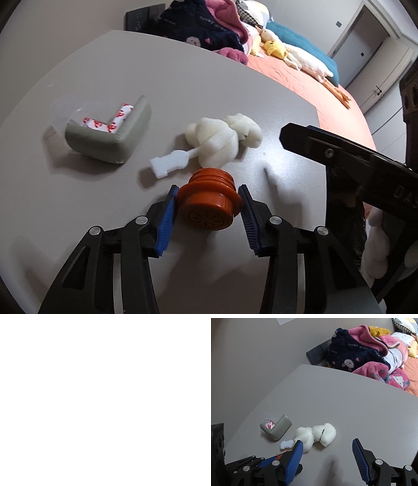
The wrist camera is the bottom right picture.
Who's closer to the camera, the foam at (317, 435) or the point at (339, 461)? The point at (339, 461), I think.
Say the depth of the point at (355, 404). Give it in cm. Estimated at 19.9 centimeters.
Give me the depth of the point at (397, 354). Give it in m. Roughly 0.425 meters from the viewpoint.
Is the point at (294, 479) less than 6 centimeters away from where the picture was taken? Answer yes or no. No.
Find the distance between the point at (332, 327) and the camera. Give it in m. Looks like 0.472 meters.
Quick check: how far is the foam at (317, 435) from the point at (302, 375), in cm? roughly 27.3 centimeters
